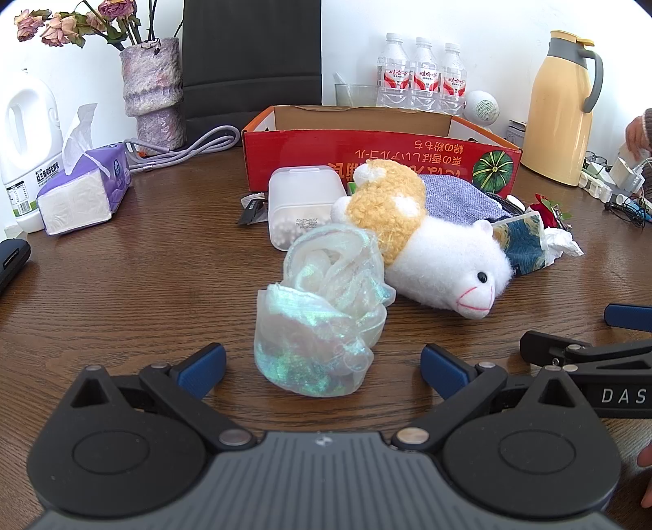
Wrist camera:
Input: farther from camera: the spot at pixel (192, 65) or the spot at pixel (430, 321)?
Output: spot at pixel (192, 65)
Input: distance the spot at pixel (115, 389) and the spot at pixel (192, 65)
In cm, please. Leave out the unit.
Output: 55.1
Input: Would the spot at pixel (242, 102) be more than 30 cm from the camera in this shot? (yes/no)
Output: Yes.
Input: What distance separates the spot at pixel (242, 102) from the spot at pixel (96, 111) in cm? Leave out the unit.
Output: 41.9
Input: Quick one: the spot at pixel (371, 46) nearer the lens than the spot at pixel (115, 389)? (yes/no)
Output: No.
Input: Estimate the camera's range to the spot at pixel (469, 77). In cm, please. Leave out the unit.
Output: 51.4
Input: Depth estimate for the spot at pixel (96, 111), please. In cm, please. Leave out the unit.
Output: 50.0
